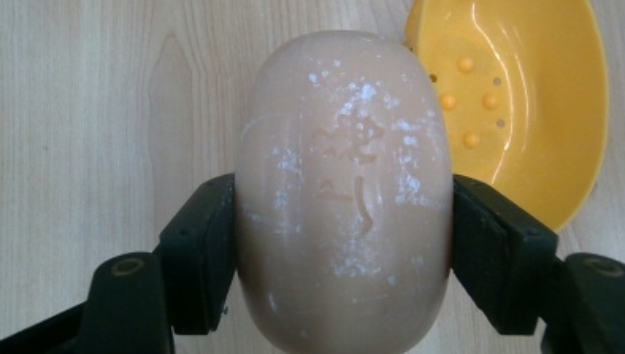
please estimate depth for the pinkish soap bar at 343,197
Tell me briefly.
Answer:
From the lens, the pinkish soap bar at 343,197 is about 7.3 centimetres away.
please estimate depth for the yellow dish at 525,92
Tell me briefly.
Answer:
From the lens, the yellow dish at 525,92 is about 15.6 centimetres away.
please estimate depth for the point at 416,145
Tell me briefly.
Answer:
From the lens, the point at 416,145 is about 7.8 centimetres away.
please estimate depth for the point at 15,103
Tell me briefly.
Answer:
From the lens, the point at 15,103 is about 17.5 centimetres away.
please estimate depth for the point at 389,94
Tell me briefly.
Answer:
From the lens, the point at 389,94 is about 8.0 centimetres away.
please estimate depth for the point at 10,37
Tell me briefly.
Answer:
From the lens, the point at 10,37 is about 17.9 centimetres away.
